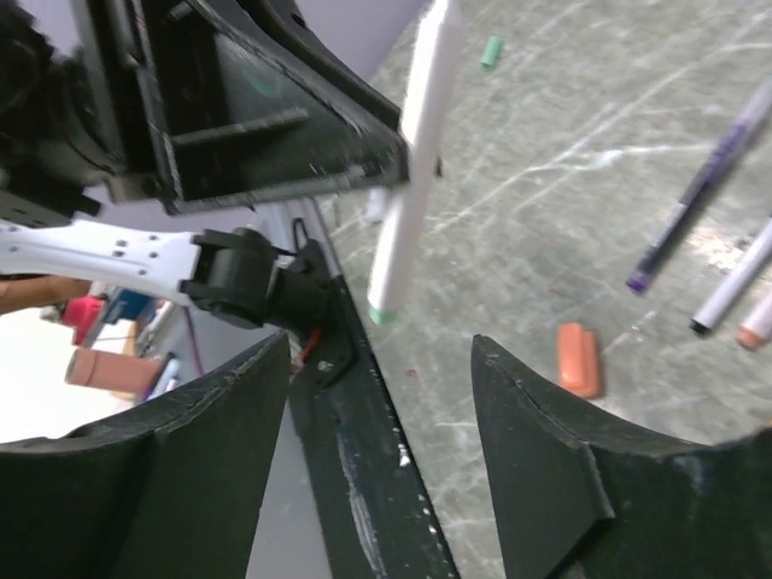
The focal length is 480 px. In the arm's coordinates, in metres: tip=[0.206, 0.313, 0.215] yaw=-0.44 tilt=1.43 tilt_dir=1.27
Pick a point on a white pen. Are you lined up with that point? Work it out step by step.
White pen: at (440, 30)
Going straight down, the gripper lands at: (635, 436)
Offset right in the image ≈ 0.058 m (measured in the arm's xy plane; from this camera angle, the point appears left of the landing spot)
Offset up in the image ≈ 0.059 m
Image right, in the arm's axes = (cos(yaw), sin(yaw)) = (cos(-0.44), sin(-0.44)) = (0.905, -0.426)
Image up, in the arm's axes = (-sin(yaw), cos(yaw)) = (0.426, 0.905)
Move = offset right · image right + offset up · image up = 0.058 · (0.905, -0.426) + 0.059 · (0.426, 0.905) = (0.078, 0.029) m
New position = tip + move = (0.206, 0.313) + (0.078, 0.029) = (0.284, 0.342) m
Distance to move = √(0.078² + 0.029²) = 0.083 m
Lined up (within 0.02 m)? 0.083 ≥ 0.02, so no
